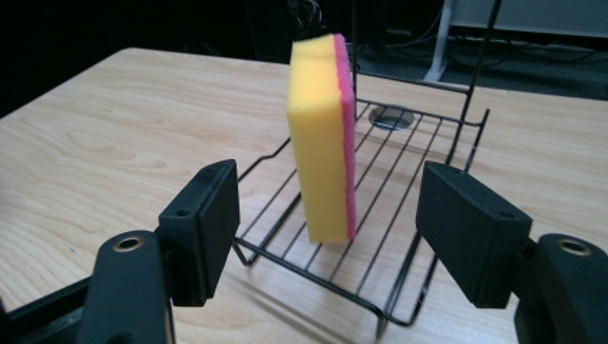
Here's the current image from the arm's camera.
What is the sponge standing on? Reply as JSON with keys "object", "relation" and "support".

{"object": "sponge", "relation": "on", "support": "black wire rack"}

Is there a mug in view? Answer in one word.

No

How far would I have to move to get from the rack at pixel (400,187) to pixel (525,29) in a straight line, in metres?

1.442

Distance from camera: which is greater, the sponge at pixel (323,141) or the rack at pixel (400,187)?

rack

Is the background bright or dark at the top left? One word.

Dark

